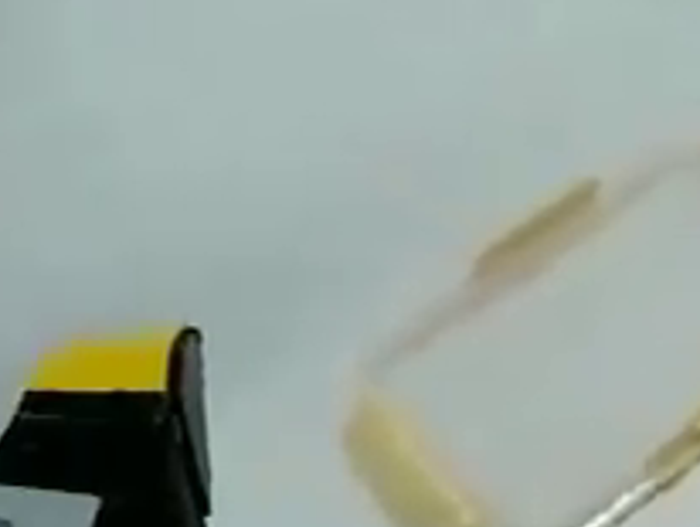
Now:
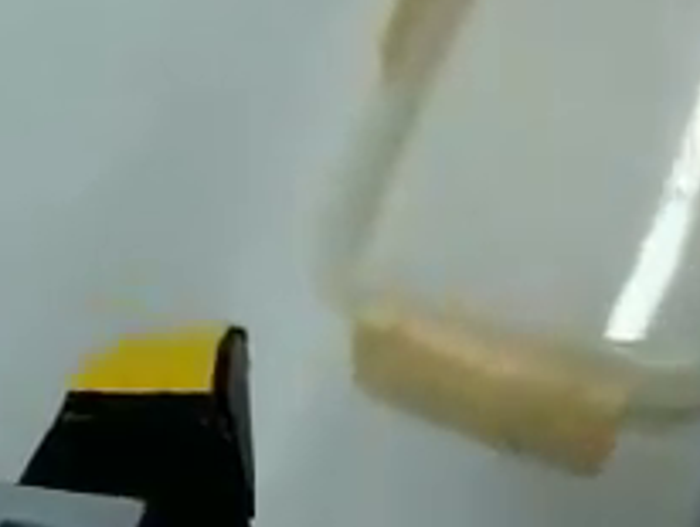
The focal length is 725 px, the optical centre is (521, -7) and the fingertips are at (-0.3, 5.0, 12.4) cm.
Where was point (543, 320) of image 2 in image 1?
[463, 458]
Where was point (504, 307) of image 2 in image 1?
[446, 440]
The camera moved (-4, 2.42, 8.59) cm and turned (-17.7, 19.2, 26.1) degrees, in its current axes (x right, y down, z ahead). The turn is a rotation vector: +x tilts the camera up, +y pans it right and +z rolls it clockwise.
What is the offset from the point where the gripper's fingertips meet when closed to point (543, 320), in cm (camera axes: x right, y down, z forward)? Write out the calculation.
Same point in image 1: (463, 458)
Lens distortion: too large to triangulate
Estimated depth ≈ 15.9 cm
Right of the camera ≈ 0.5 cm
Down from the camera ≈ 7.7 cm
From the fingertips = (right, down, depth) − fingertips = (0.5, 7.7, 15.9) − (-0.3, 5.0, 12.4) = (0.8, 2.7, 3.5) cm
Between the fingers? no
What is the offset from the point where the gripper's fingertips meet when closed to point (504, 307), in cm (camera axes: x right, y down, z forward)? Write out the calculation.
Same point in image 1: (446, 440)
Lens distortion: too large to triangulate
Estimated depth ≈ 16.2 cm
Right of the camera ≈ -0.4 cm
Down from the camera ≈ 7.5 cm
From the fingertips = (right, down, depth) − fingertips = (-0.4, 7.5, 16.2) − (-0.3, 5.0, 12.4) = (-0.1, 2.5, 3.8) cm
Between the fingers? no
